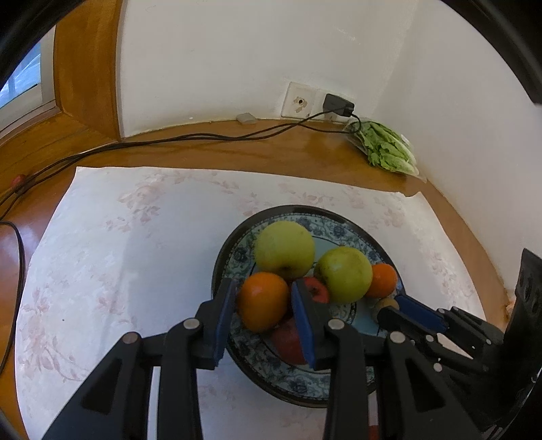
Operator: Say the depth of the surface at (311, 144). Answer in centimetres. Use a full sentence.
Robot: The camera sees the surface at (311, 144) at a depth of 37.0 centimeters.
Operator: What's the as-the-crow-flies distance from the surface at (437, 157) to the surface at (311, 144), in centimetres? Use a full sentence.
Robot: The segment joining the surface at (437, 157) and the surface at (311, 144) has a length of 47.1 centimeters.
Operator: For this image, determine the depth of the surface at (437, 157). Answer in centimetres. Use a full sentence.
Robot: The z-distance from the camera to the surface at (437, 157) is 46.0 centimeters.
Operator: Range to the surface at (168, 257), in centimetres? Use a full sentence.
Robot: The surface at (168, 257) lies at roughly 15.4 centimeters from the camera.
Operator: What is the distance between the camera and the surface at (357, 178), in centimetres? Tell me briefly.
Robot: The scene depth at the surface at (357, 178) is 33.4 centimeters.
